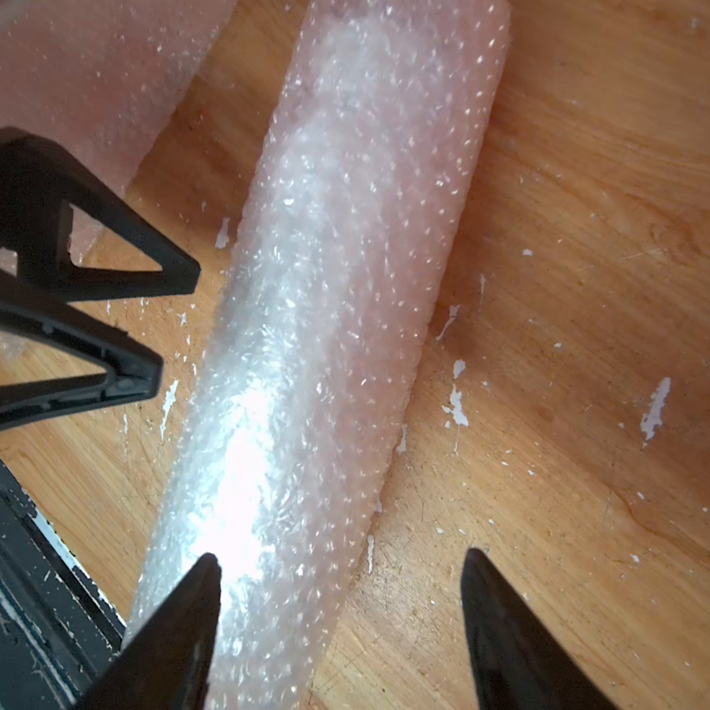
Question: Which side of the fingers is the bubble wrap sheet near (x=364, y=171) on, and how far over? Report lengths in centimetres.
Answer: 0.7 cm to the right.

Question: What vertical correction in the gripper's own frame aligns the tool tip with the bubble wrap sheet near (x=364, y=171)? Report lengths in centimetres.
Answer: 7.6 cm up.

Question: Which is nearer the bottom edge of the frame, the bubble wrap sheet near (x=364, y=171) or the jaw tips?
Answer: The jaw tips.

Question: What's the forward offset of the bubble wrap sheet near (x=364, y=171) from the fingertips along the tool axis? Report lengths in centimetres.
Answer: 9.8 cm.

